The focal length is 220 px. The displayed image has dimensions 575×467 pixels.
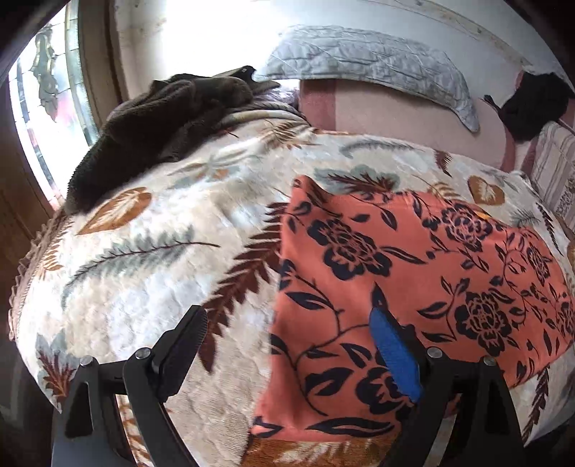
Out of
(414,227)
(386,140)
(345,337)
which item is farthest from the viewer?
(386,140)

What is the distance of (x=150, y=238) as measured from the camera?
9.60 inches

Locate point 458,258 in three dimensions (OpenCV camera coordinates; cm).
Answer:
(18.5, 1.2, 18.5)

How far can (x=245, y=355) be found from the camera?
0.508ft

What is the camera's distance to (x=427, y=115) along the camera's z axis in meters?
0.45

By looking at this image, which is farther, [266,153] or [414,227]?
[266,153]

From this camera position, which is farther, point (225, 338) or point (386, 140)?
point (386, 140)

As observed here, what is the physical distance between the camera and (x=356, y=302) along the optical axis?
16.0cm

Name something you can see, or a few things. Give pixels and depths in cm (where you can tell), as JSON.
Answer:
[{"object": "leaf-patterned blanket", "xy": [144, 269], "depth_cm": 20.9}, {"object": "window", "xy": [43, 107]}, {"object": "dark brown towel", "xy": [162, 119], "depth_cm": 36.0}, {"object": "black garment", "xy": [536, 104]}, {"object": "grey quilted pillow", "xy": [367, 58]}]

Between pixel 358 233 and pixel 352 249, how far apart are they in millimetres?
31

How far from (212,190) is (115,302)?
184 millimetres

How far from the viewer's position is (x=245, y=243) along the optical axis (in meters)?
0.23

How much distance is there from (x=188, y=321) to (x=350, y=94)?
2.048 feet

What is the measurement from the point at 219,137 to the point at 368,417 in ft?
1.80

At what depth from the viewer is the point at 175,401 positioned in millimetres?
123

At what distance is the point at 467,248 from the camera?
7.59 inches

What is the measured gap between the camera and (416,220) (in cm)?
22.8

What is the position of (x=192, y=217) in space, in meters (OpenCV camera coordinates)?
(-0.119, -0.038, 0.258)
